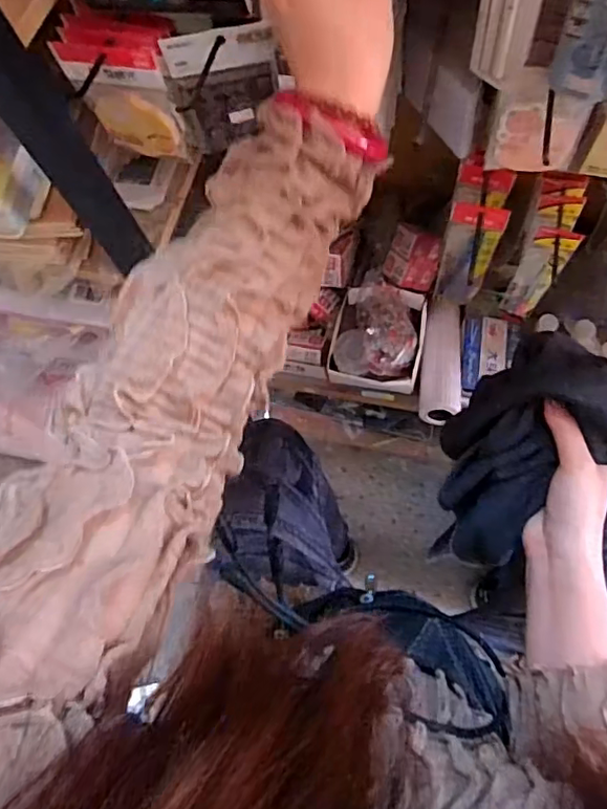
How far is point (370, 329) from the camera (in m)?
0.775
